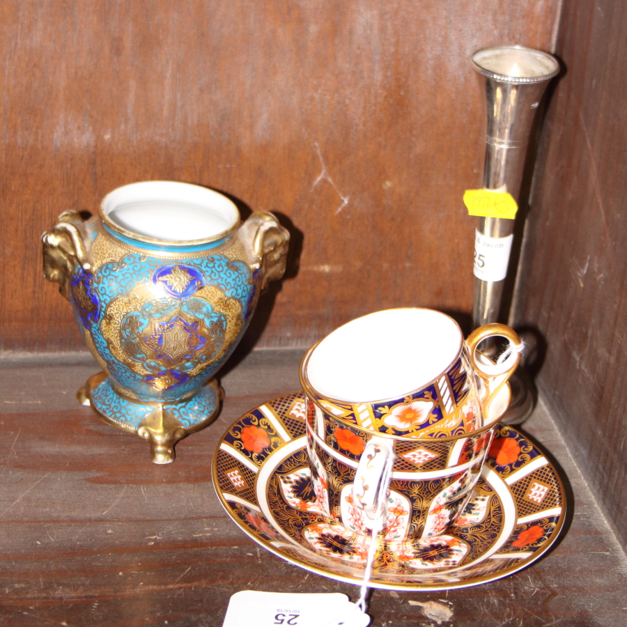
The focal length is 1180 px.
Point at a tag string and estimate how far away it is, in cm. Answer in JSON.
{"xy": [376, 529], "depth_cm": 45.9}
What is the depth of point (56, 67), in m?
0.54
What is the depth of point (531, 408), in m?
0.57
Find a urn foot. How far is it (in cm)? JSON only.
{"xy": [152, 414], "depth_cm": 53.9}
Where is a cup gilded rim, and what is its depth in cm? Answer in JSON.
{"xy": [397, 437], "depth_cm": 43.9}
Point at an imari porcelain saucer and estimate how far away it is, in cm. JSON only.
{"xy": [341, 554], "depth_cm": 47.0}
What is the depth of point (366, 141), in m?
0.57
